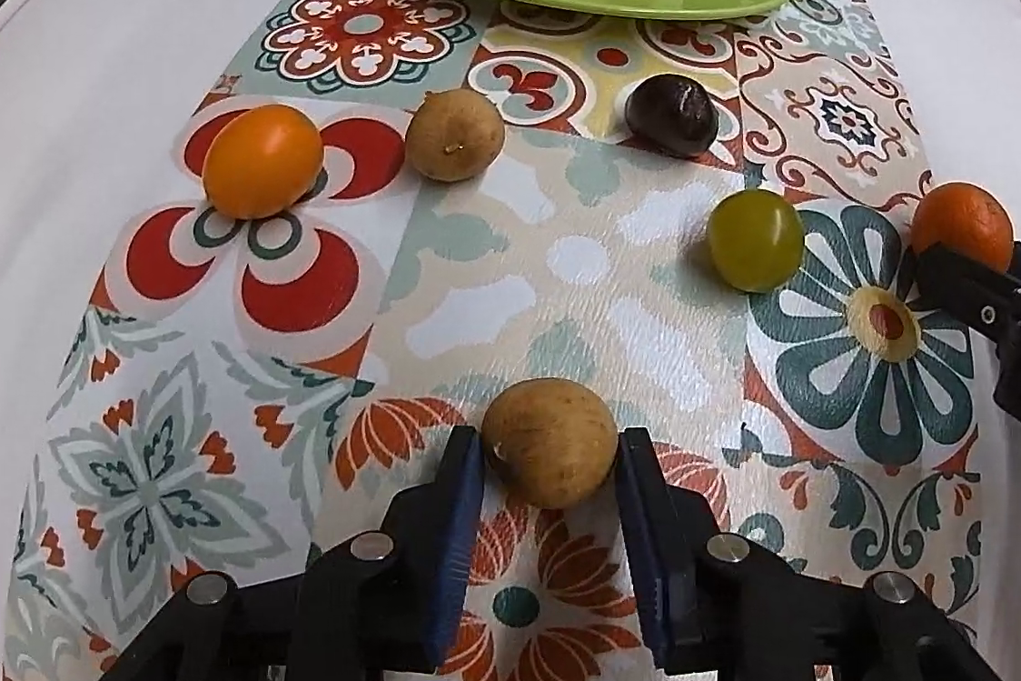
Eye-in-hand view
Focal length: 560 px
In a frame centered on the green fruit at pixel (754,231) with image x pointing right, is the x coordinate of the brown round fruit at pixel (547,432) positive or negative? negative
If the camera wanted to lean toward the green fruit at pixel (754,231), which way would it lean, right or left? right
